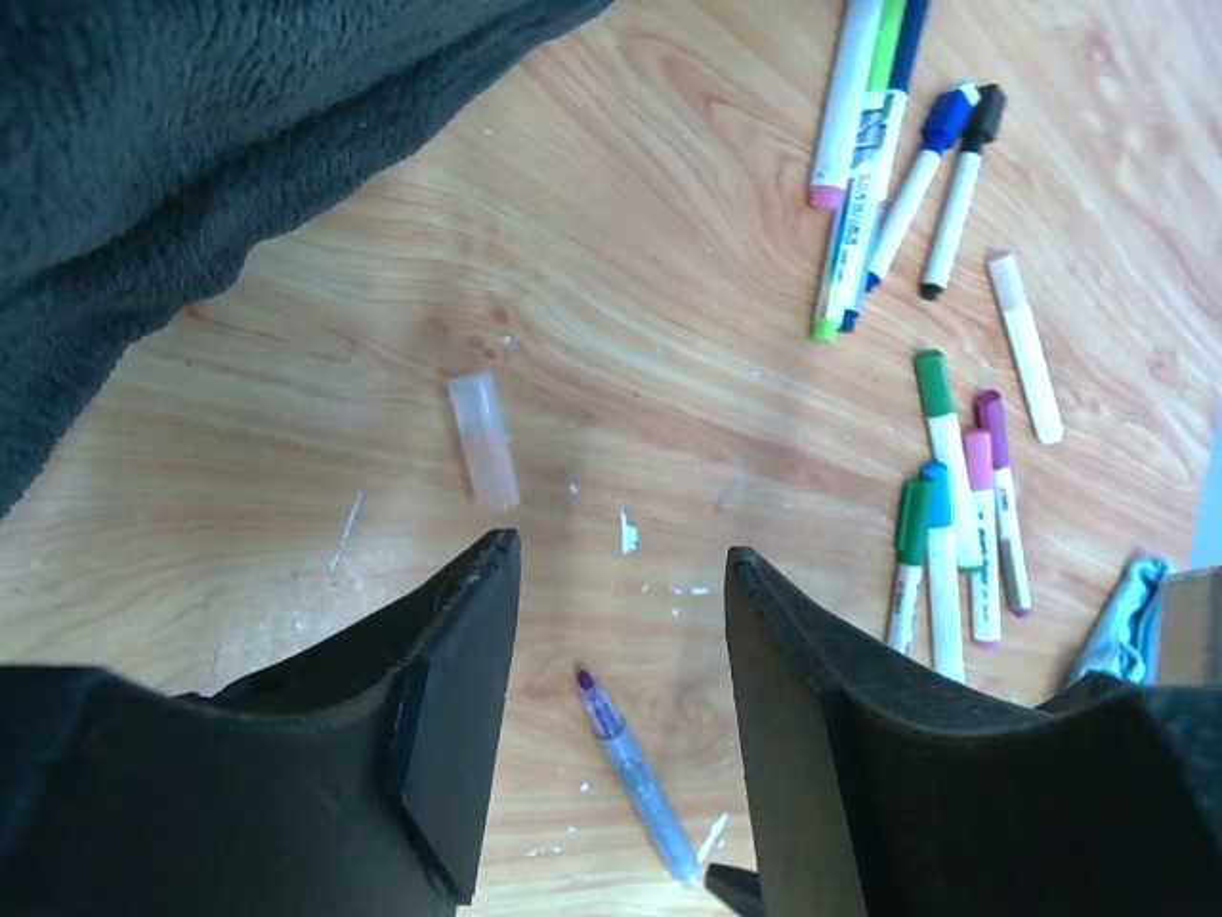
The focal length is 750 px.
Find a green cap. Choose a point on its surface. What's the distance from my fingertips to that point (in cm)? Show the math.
Where the fingertips would meet: pixel (619, 558), depth ≈ 14.9 cm
Green cap: pixel (930, 362), depth ≈ 33.9 cm
Forward = object depth - fingertip depth = 33.9 - 14.9 = 19.0 cm
Right of the fingertips ≈ 14.1 cm
Down from the fingertips ≈ -6.6 cm
Distance = sqrt(forward^2 + right^2 + down^2) = sqrt(19.0^2 + 14.1^2 + (-6.6)^2) = 24.6 cm
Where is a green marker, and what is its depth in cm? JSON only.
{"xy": [850, 237], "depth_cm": 29.0}
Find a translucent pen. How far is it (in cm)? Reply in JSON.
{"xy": [613, 734], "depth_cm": 24.6}
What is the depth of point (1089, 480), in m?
0.484
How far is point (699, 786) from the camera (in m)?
0.287
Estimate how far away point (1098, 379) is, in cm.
47.5
